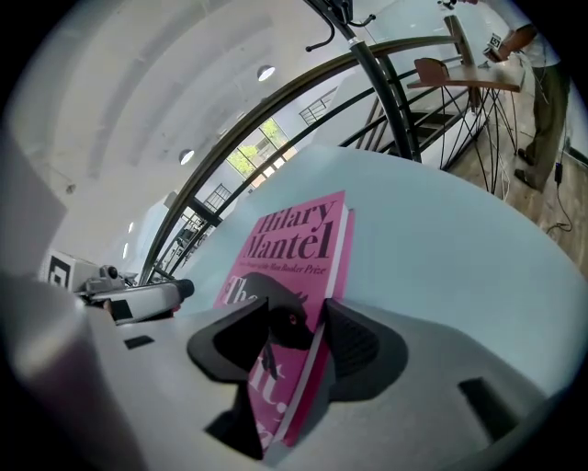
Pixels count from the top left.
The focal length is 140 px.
Measure how far the book at [294, 238] and point [405, 219] are from each other. ~4.3 inches
Depth reading at point [333, 123]? ~67.3 inches
Calculate the distance from point [173, 163] to point [333, 123]. ~231.9 inches
